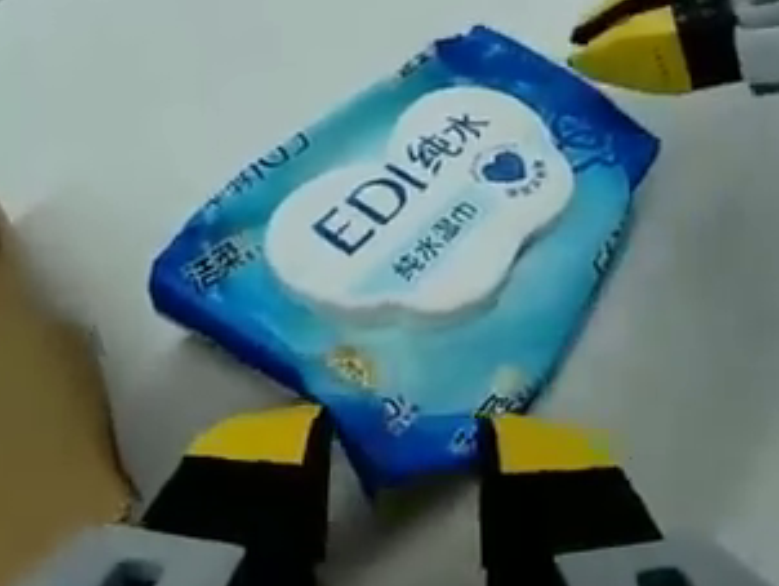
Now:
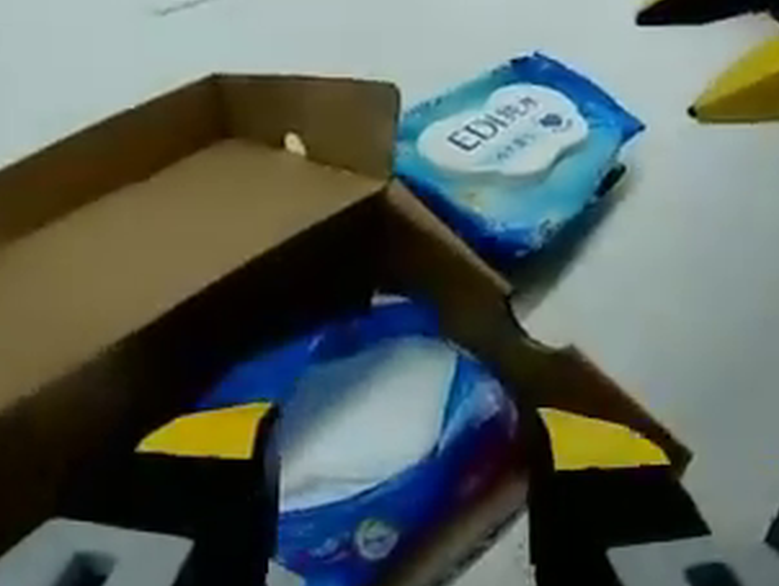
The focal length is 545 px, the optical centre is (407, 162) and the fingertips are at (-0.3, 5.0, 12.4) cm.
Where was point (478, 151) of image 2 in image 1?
[369, 253]
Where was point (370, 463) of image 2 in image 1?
out of view
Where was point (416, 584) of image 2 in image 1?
out of view
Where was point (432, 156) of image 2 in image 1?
[284, 271]
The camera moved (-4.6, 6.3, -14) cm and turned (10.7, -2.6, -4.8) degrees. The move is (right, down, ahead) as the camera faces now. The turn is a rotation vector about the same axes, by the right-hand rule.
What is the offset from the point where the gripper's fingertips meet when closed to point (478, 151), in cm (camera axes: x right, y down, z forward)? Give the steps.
Match in image 1: (369, 253)
Lens distortion: small
Without the rotation = (369, 253) rotated by (-10.7, 2.6, 4.8) degrees = (380, 359)
Parallax in y = 359 − 151 = 208 px
Pixels from centre = 359 − 162 = 197 px
Depth = (focal length × move down − pixels from centre × move ahead) ÷ parallax = (545 × 6.3 − 197 × (-14)) ÷ 208 = (3433.5 − (-2758)) ÷ 208 = 6191.5 ÷ 208 = 29.8 cm
Right of the camera = (x − centre x) × depth ÷ focal length = (478 − 407) × 29.8 ÷ 545 = 3.9 cm
Down from the camera = (y − centre y) × depth ÷ focal length = (151 − 162) × 29.8 ÷ 545 = -0.6 cm
Offset = (right, down, depth) − fingertips = (3.9, -0.6, 29.8) − (-0.3, 5.0, 12.4) = (4.2, -5.6, 17.4) cm
Between the fingers? no
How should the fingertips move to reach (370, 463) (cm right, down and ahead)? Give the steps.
Match in image 1: out of view, so can't triangulate
Depth by eye ≈ 16.2 cm
Right of the camera ≈ -1.2 cm
Down from the camera ≈ 10.0 cm
Offset = (right, down, depth) − fingertips = (-1.2, 10.0, 16.2) − (-0.3, 5.0, 12.4) = (-0.9, 5.0, 3.8) cm
Between the fingers? no
